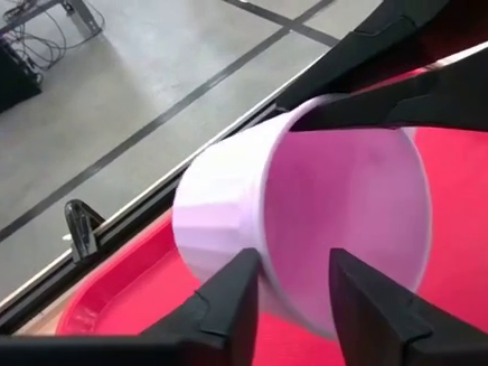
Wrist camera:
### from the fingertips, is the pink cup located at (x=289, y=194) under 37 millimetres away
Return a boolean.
false

